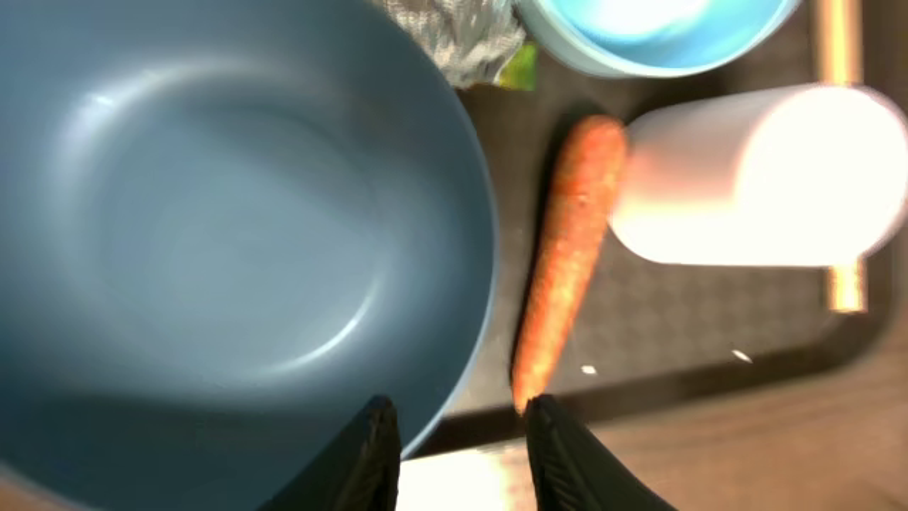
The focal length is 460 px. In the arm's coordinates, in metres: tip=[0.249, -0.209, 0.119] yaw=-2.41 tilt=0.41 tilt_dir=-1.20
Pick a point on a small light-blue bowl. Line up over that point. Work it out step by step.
Small light-blue bowl: at (678, 50)
Going straight down, the gripper lands at: (419, 322)
Error right in the image ≈ 0.107 m
Error up in the image ≈ 0.113 m
Image right, in the arm's axes = (cos(yaw), sin(yaw)) = (cos(-2.41), sin(-2.41)) = (-0.744, -0.668)
Image up, in the arm's axes = (-sin(yaw), cos(yaw)) = (0.668, -0.744)
Move = error right × image right + error up × image up = 0.107 × (-0.744, -0.668) + 0.113 × (0.668, -0.744) = (-0.004, -0.156) m
New position = tip + move = (0.249, -0.209) + (-0.004, -0.156) = (0.245, -0.365) m
Length of the move = √((-0.004)² + (-0.156)²) = 0.156 m
Lined up already (within 0.02 m)? 0.156 ≥ 0.02, so no
